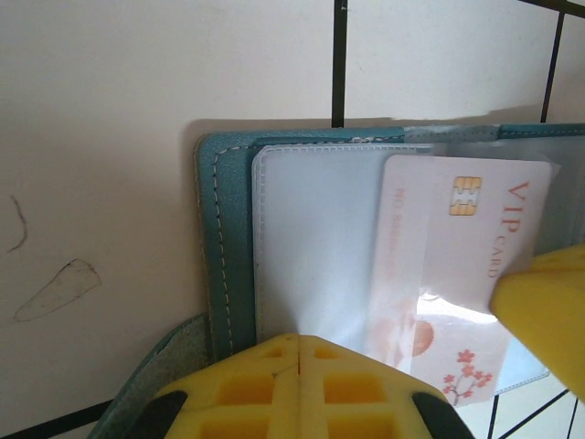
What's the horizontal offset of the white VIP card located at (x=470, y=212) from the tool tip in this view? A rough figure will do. 5 cm right
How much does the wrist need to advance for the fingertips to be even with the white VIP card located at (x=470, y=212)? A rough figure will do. 3 cm
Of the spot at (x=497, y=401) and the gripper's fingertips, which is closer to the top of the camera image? the gripper's fingertips
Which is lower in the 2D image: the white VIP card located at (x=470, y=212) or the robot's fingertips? the robot's fingertips
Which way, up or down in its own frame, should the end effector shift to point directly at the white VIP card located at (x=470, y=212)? up
